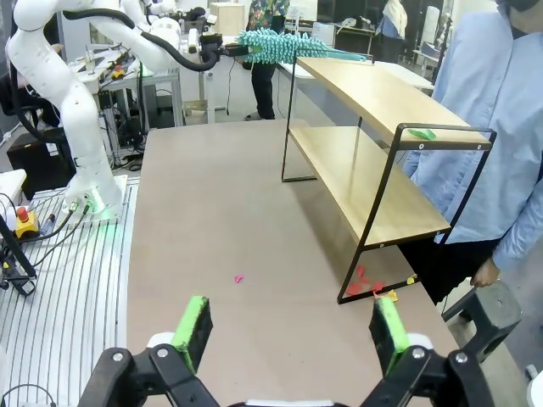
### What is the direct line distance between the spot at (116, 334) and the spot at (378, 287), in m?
roughly 0.59 meters

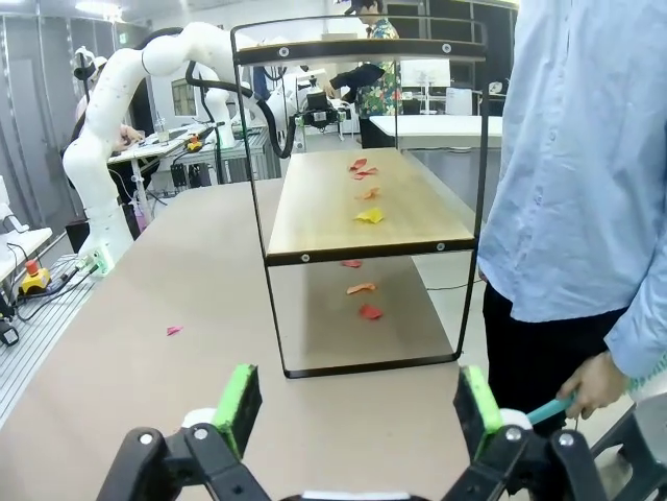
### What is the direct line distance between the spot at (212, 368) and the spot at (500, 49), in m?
roughly 4.95 meters

